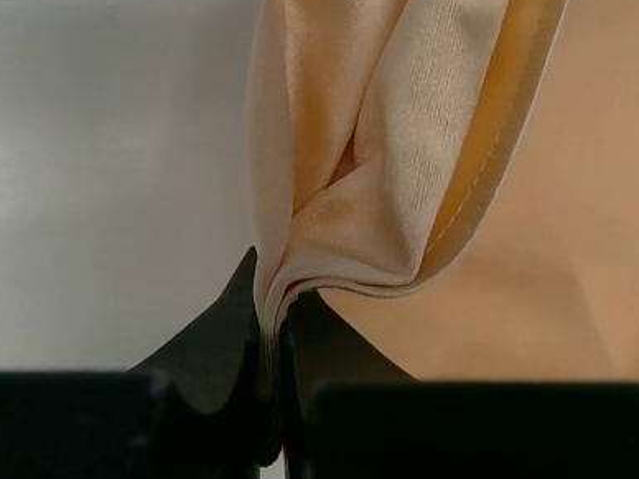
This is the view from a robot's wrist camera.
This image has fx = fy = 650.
* **farther item, the spot at column 153, row 12 vs the spot at column 638, row 190:** the spot at column 638, row 190
* **the spot at column 425, row 12 depth estimate:** 16.7 cm
* **measured depth of the spot at column 170, row 303:** 17.8 cm
* **the spot at column 326, row 130 distance to camera:** 16.3 cm
* **the spot at column 139, row 78 distance from viewpoint:** 16.6 cm
* **the spot at column 51, row 107 camera distance:** 15.8 cm
